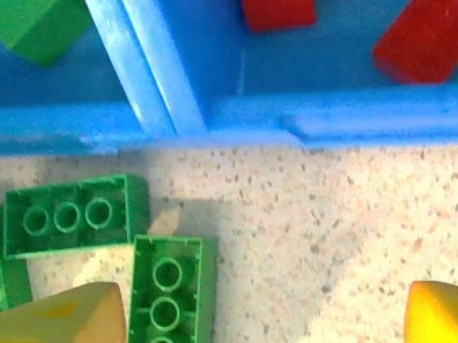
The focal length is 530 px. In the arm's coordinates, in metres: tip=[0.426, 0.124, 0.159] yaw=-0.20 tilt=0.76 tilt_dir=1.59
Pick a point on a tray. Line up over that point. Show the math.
Tray: pixel (389, 115)
Where the gripper would land: (333, 282)
Error right in the picture ≈ 0.027 m
Error up in the picture ≈ 0.058 m
Picture right, in the arm's axes = (cos(yaw), sin(yaw)) = (cos(-0.20), sin(-0.20)) = (0.980, -0.199)
Picture up, in the arm's axes = (-sin(yaw), cos(yaw)) = (0.199, 0.980)
Move = error right * picture right + error up * picture up = 0.027 * (0.980, -0.199) + 0.058 * (0.199, 0.980) = (0.038, 0.051) m
Goal = tip + move = (0.426, 0.124) + (0.038, 0.051) = (0.464, 0.175) m
Length of the move = sqrt(0.038^2 + 0.051^2) = 0.064 m
Lined up to begin with (within 0.02 m)? 0.064 >= 0.02, so no
